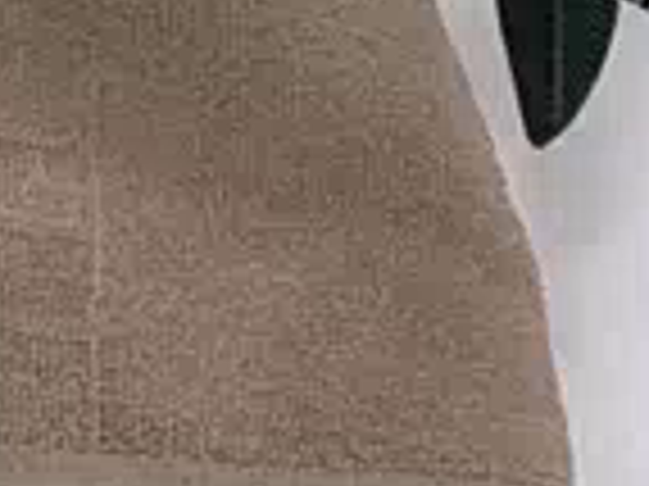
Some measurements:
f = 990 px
Q1. closest to cam between the spot at (47, 474) and the spot at (102, 174)?
A1. The spot at (47, 474)

Q2. I need to know: is the spot at (224, 193) over 10cm from the camera? Answer yes or no.
A2. Yes

Q3. the depth at the spot at (487, 224)? Give it in cm. Round it.
A3. 26cm

Q4. Please compute the straight-line distance between the spot at (102, 174) and the spot at (47, 474). Give it in cm. Round it.
A4. 7cm

Q5. What's the straight distance from the spot at (437, 279) over to the spot at (301, 306)? Give it in cm. Round it.
A5. 4cm

Q6. Where along the depth axis is the spot at (437, 279), counting from the camera? Give it in cm. Round it.
A6. 24cm

Q7. In this photo, does the spot at (301, 306) lie less than 30cm from the point the shot was taken from? Answer yes or no.
A7. Yes

